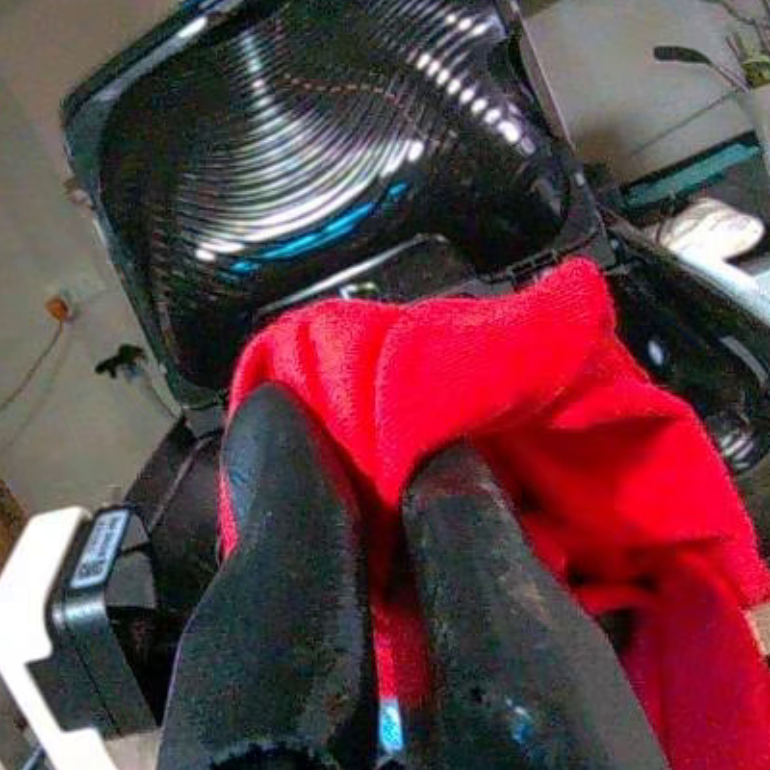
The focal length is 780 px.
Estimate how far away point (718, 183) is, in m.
1.275
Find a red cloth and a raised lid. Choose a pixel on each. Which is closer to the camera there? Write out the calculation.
Red cloth: at (559, 399), depth ~ 9.7 cm
Raised lid: at (345, 128), depth ~ 74.3 cm
Comparison: 9.7 < 74.3
Closer: red cloth
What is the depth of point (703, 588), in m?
0.111
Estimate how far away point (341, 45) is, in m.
0.727
